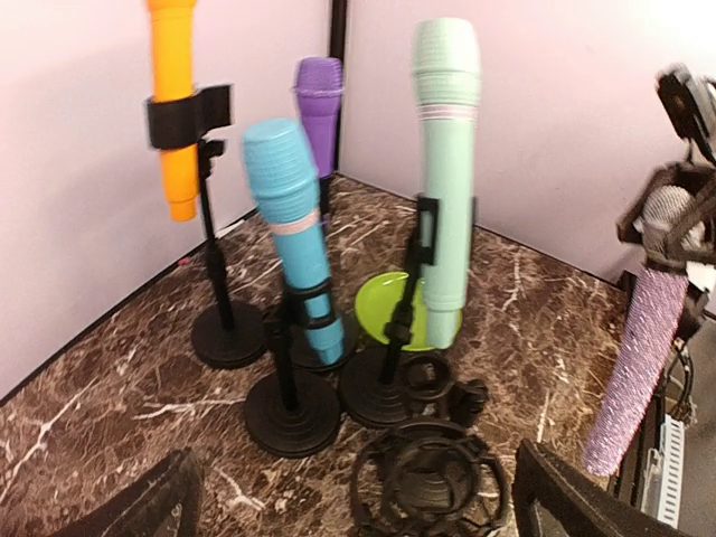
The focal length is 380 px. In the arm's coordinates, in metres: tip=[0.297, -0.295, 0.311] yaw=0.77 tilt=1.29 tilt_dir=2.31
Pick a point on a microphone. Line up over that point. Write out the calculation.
Microphone: at (445, 60)
Going straight down, the gripper lands: below the image
Gap right in the image ≈ 0.053 m
Gap up in the image ≈ 0.204 m
Image right, in the arm's axes = (cos(yaw), sin(yaw)) = (cos(0.77), sin(0.77)) = (0.718, 0.696)
Image up, in the arm's axes = (-sin(yaw), cos(yaw)) = (-0.696, 0.718)
Move = gap right × image right + gap up × image up = 0.053 × (0.718, 0.696) + 0.204 × (-0.696, 0.718) = (-0.104, 0.183) m
New position = tip + move = (0.297, -0.295) + (-0.104, 0.183) = (0.193, -0.112) m
Length of the move = √((-0.104)² + 0.183²) = 0.210 m
Lined up already (within 0.02 m)? 0.210 ≥ 0.02, so no
